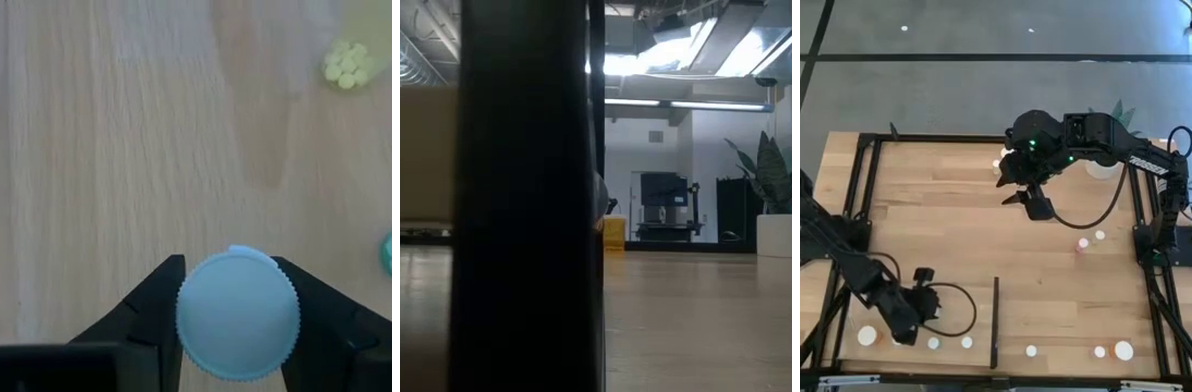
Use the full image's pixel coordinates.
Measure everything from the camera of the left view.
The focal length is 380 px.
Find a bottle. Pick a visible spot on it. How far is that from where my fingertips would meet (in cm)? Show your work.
Where the fingertips would meet: at (229, 279), depth ≈ 11.0 cm
Bottle: at (237, 315), depth ≈ 7.9 cm
Ahead = object depth - fingertip depth = 7.9 - 11.0 = -3.1 cm
Right of the fingertips ≈ -0.1 cm
Down from the fingertips ≈ 0.2 cm
Distance = sqrt(ahead^2 + right^2 + down^2) = sqrt((-3.1)^2 + (-0.1)^2 + 0.2^2) = 3.1 cm
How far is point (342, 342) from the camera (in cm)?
6.6
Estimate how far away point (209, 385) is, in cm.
13.3
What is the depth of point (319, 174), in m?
0.154
